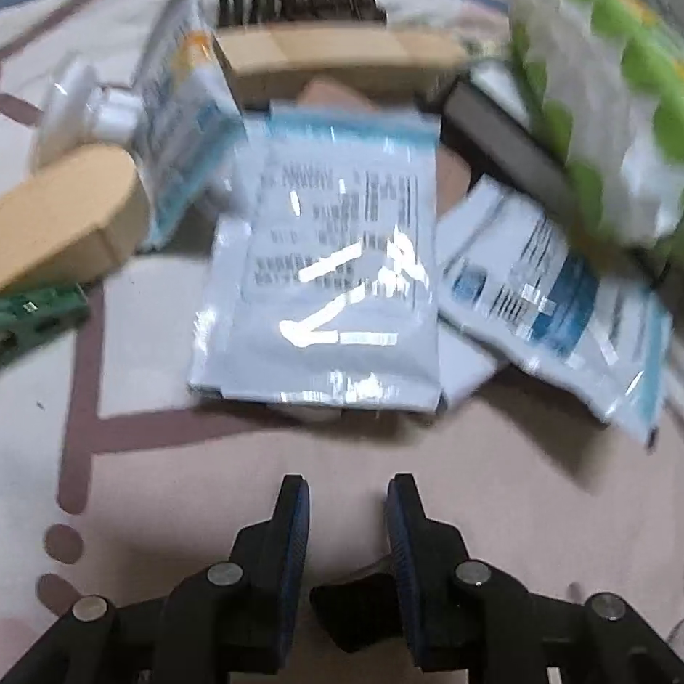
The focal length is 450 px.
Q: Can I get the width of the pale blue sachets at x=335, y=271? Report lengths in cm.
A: 6.5 centimetres
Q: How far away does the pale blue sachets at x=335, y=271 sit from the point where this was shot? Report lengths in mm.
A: 120 millimetres
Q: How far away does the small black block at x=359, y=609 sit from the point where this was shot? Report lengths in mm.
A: 115 millimetres
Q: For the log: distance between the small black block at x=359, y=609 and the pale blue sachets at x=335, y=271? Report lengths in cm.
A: 9.6 centimetres
